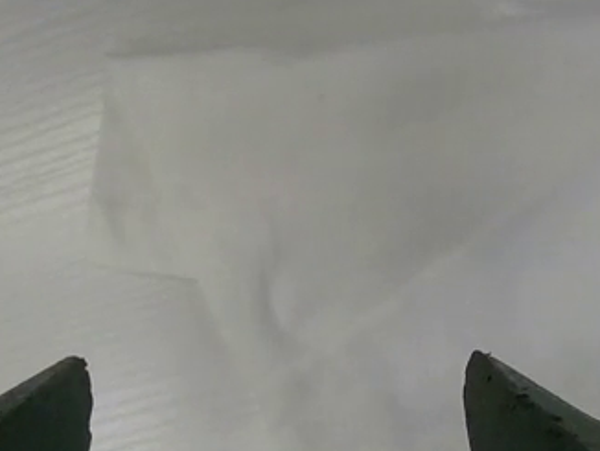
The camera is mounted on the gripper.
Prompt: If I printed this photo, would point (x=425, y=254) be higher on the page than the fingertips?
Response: yep

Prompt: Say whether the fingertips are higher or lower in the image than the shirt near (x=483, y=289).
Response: lower

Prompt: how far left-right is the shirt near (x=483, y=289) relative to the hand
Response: right 2.7 inches

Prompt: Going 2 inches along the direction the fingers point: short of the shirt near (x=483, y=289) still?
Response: yep

